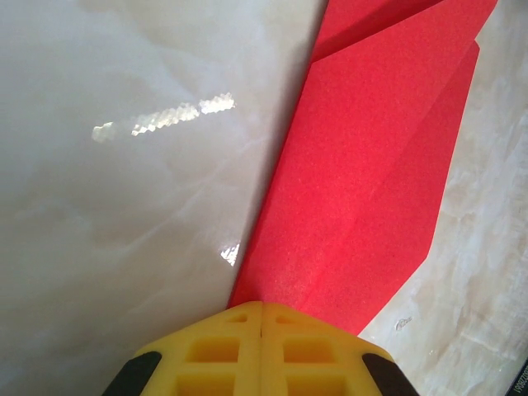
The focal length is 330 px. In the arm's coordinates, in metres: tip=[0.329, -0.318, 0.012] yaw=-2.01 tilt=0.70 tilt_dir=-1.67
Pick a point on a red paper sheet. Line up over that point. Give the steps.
Red paper sheet: pixel (343, 231)
Going straight down, the gripper lands at: (258, 317)
Error right in the picture ~ 0.032 m
Error up in the picture ~ 0.022 m
Picture right, in the arm's axes = (cos(yaw), sin(yaw)) = (cos(-2.01), sin(-2.01)) = (-0.425, -0.905)
Picture up, in the arm's axes = (-sin(yaw), cos(yaw)) = (0.905, -0.425)
Move = error right * picture right + error up * picture up = 0.032 * (-0.425, -0.905) + 0.022 * (0.905, -0.425) = (0.006, -0.038) m
New position = tip + move = (0.329, -0.318) + (0.006, -0.038) = (0.335, -0.356) m
Length of the move = sqrt(0.006**2 + (-0.038)**2) = 0.038 m
Lined up before moving (within 0.02 m)? 0.038 >= 0.02, so no
